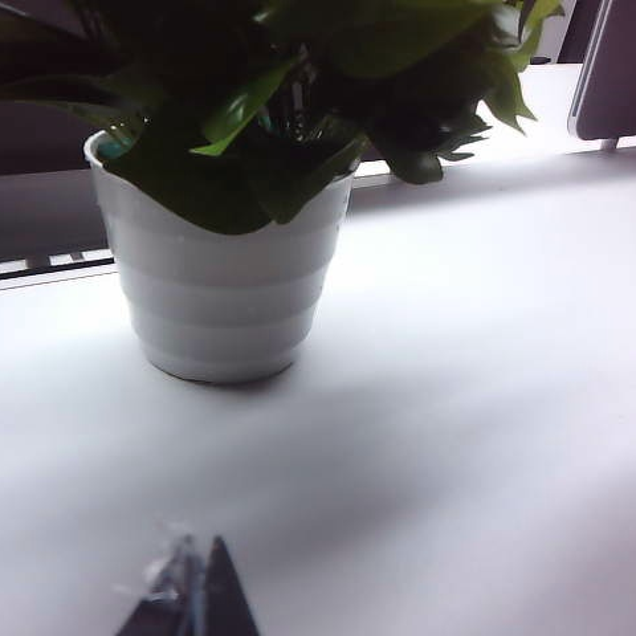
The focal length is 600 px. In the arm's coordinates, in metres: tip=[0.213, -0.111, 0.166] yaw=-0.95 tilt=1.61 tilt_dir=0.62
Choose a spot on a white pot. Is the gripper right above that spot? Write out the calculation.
White pot: at (223, 305)
Going straight down, the gripper lands: below the image
Gap right in the image ~ -0.015 m
Gap up in the image ~ 0.239 m
Image right, in the arm's axes = (cos(yaw), sin(yaw)) = (cos(-0.95), sin(-0.95)) = (0.582, -0.813)
Image up, in the arm's axes = (-sin(yaw), cos(yaw)) = (0.813, 0.582)
Move = gap right * image right + gap up * image up = -0.015 * (0.582, -0.813) + 0.239 * (0.813, 0.582) = (0.186, 0.151) m
New position = tip + move = (0.213, -0.111) + (0.186, 0.151) = (0.399, 0.040) m
Distance to move = sqrt(0.186**2 + 0.151**2) = 0.240 m
Lined up (within 0.02 m)? 0.240 >= 0.02, so no
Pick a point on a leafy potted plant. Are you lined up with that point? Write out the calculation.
Leafy potted plant: at (237, 111)
Going straight down, the gripper lands: below the image
Gap right in the image ~ 0.001 m
Gap up in the image ~ 0.143 m
Image right, in the arm's axes = (cos(yaw), sin(yaw)) = (cos(-0.95), sin(-0.95)) = (0.582, -0.813)
Image up, in the arm's axes = (-sin(yaw), cos(yaw)) = (0.813, 0.582)
Move = gap right * image right + gap up * image up = 0.001 * (0.582, -0.813) + 0.143 * (0.813, 0.582) = (0.117, 0.082) m
New position = tip + move = (0.213, -0.111) + (0.117, 0.082) = (0.330, -0.029) m
Distance to move = sqrt(0.117**2 + 0.082**2) = 0.143 m
Lined up (within 0.02 m)? 0.143 >= 0.02, so no
